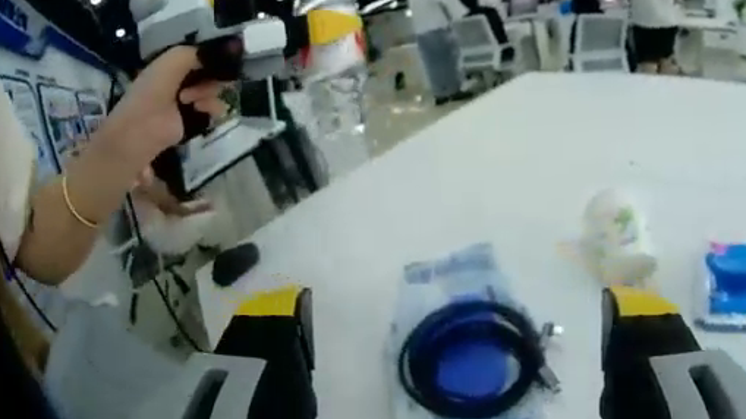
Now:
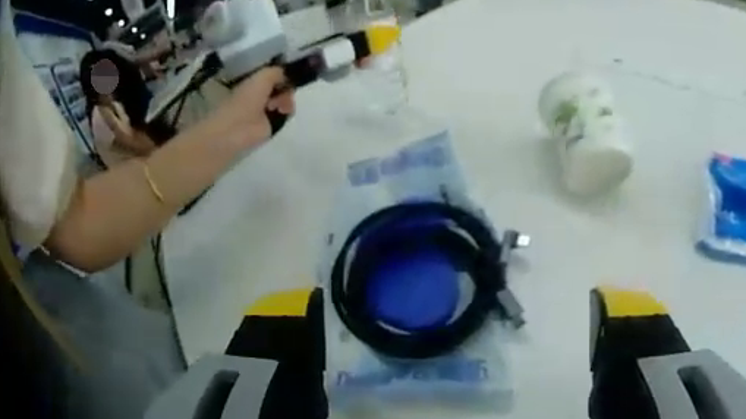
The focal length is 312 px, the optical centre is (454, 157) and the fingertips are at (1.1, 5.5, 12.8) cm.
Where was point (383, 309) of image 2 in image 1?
[445, 385]
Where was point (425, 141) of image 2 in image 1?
[471, 248]
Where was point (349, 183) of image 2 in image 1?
[406, 282]
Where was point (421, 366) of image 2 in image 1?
out of view
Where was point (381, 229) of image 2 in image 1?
[440, 323]
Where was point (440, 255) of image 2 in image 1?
[490, 342]
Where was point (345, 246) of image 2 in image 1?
[409, 337]
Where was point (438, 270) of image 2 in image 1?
[490, 353]
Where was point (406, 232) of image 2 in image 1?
[462, 325]
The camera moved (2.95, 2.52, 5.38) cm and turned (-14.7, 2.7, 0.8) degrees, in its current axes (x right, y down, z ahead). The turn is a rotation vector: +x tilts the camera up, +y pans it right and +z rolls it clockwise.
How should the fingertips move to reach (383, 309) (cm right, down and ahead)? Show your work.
Match in image 1: (445, 385)
Lens distortion: too large to triangulate
Estimated depth ≈ 17.0 cm
Right of the camera ≈ -4.4 cm
Down from the camera ≈ 9.3 cm
Offset = (right, down, depth) - fingertips = (-4.4, 9.3, 17.0) - (1.1, 5.5, 12.8) = (-5.5, 3.8, 4.2) cm
Between the fingers? no
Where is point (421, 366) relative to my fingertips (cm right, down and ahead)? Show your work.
Match in image 1: out of view, so can't triangulate
Estimated depth ≈ 14.2 cm
Right of the camera ≈ -1.8 cm
Down from the camera ≈ 11.5 cm
Offset = (right, down, depth) - fingertips = (-1.8, 11.5, 14.2) - (1.1, 5.5, 12.8) = (-2.9, 6.0, 1.4) cm
Between the fingers? no
